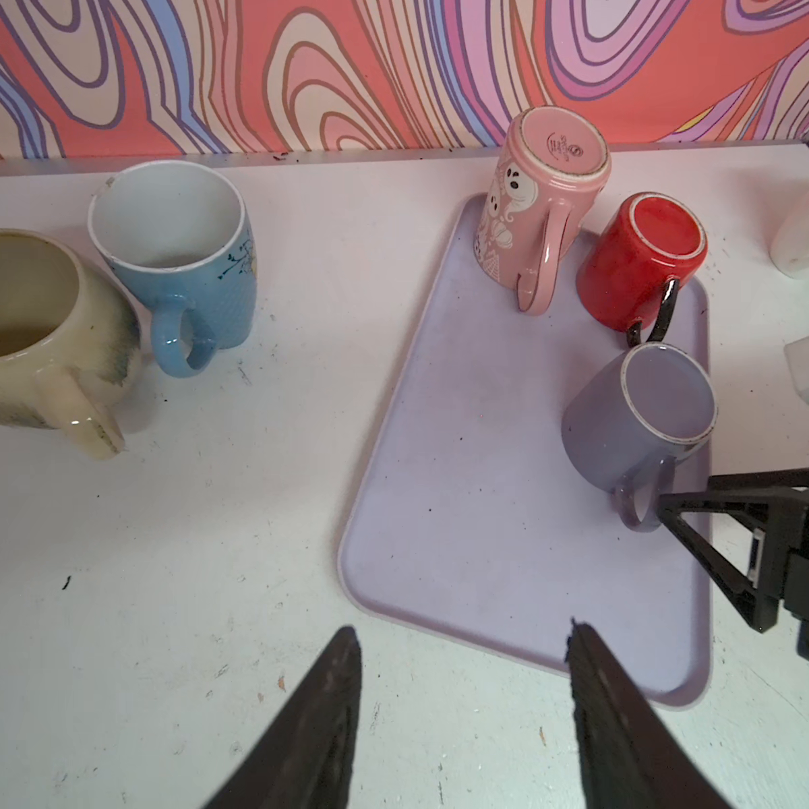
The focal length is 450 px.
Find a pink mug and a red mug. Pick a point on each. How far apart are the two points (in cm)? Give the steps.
Pink mug: at (543, 204), depth ≈ 34.7 cm
Red mug: at (644, 260), depth ≈ 37.2 cm
Difference across the image ≈ 9.4 cm
Depth difference = 37.2 − 34.7 = 2.5 cm
Straight-line distance = √(difference across the image² + depth difference²) = √(9.4² + 2.5²) = 9.7 cm
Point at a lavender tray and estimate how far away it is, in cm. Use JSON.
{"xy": [444, 489], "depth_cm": 33.5}
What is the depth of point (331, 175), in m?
0.446
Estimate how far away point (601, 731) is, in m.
0.072
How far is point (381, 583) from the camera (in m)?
0.299
